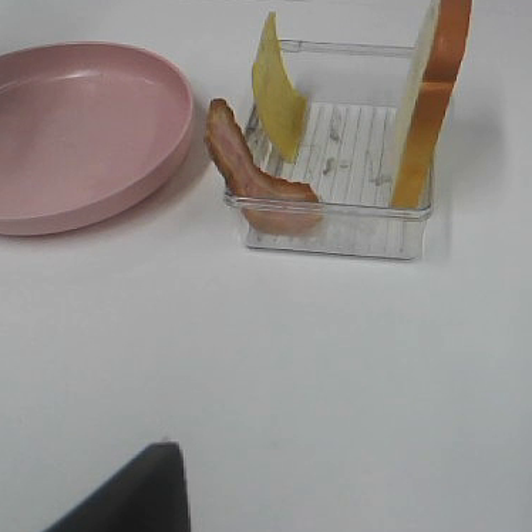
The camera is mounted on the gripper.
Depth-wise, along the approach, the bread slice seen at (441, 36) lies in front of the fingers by 33.6 centimeters.
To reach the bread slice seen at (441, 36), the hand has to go right.
